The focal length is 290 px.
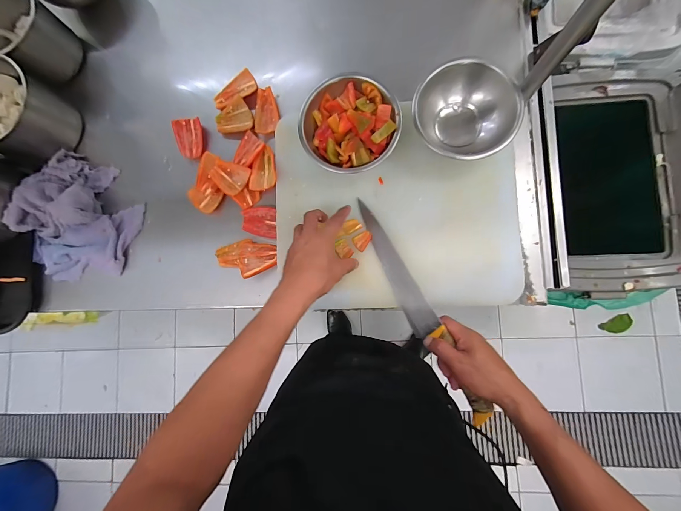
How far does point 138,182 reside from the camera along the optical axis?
0.580 metres

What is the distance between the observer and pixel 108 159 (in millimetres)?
585

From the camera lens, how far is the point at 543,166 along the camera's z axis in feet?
1.624

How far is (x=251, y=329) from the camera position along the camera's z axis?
0.356 metres

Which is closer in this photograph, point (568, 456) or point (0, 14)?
point (568, 456)

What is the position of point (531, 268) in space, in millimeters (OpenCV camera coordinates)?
(311, 21, 479)

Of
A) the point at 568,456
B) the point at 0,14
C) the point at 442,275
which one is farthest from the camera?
the point at 0,14

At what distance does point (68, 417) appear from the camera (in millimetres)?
1567

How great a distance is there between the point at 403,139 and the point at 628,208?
0.712 metres

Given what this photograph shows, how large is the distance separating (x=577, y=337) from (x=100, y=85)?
176.6cm

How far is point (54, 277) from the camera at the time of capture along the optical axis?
57.5 cm

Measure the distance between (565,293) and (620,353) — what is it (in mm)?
896

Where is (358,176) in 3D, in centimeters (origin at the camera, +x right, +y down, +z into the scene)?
(3.0, -13.3, 49.3)

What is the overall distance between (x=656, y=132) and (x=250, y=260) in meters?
0.897

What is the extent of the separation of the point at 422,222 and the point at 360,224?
0.102 meters

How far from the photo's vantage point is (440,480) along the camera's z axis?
1.070ft

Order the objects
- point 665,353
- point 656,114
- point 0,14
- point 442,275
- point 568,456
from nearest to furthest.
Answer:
1. point 568,456
2. point 442,275
3. point 0,14
4. point 656,114
5. point 665,353

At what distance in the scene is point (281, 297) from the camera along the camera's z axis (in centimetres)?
37.8

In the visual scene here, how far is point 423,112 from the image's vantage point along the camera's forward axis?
0.465 metres

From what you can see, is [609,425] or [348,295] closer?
[348,295]

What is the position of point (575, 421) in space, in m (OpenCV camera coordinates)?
(0.962, 0.678, 1.201)

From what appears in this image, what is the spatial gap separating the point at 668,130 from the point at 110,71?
3.806 ft

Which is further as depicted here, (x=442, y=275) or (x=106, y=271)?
(x=106, y=271)
